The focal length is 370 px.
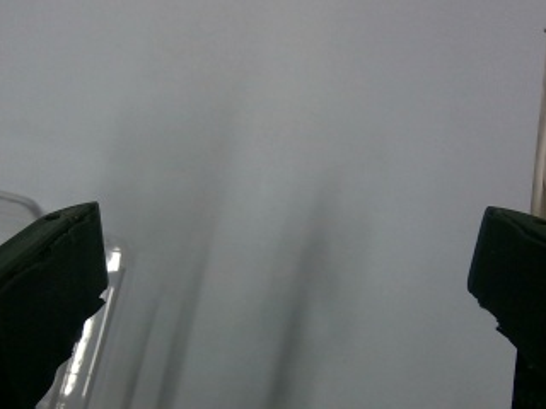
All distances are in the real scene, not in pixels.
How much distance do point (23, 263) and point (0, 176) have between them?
0.169m

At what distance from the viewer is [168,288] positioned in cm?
18.3

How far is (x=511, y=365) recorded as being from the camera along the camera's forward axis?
0.180m

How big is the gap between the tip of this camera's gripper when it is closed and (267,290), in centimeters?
7.9

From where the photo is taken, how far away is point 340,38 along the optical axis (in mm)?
215

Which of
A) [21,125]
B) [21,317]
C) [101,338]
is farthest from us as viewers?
[21,125]

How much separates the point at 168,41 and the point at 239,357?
0.178 meters

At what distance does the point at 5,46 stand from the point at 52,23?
0.030m

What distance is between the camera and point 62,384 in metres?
0.171

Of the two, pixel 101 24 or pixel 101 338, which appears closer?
pixel 101 338

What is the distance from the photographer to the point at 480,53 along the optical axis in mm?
214

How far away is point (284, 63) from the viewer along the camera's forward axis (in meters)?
0.210

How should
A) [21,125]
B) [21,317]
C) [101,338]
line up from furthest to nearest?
[21,125] > [101,338] > [21,317]

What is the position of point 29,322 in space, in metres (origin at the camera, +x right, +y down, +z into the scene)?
(-0.043, 0.021, 0.063)

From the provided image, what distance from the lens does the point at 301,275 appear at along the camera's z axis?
0.611 ft

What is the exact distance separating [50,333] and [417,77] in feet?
0.692

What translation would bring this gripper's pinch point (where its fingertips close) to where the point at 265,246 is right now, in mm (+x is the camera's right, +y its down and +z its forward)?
(-7, 14, 75)

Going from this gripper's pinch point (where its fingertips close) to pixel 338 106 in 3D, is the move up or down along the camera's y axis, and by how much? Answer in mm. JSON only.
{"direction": "up", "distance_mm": 61}

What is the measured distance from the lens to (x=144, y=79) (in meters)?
0.207

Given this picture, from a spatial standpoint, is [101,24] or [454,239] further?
[101,24]

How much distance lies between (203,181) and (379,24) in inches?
5.37

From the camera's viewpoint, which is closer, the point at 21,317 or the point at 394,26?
the point at 21,317

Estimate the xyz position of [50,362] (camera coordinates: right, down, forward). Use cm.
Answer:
(-4.3, 3.0, 6.8)

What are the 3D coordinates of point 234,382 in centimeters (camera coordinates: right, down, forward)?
(-1.8, 8.5, 17.5)

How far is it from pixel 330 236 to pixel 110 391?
0.131m

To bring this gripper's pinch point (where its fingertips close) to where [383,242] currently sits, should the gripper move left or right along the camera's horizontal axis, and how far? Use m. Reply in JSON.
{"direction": "right", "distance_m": 0.052}

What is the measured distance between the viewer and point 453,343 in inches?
7.15
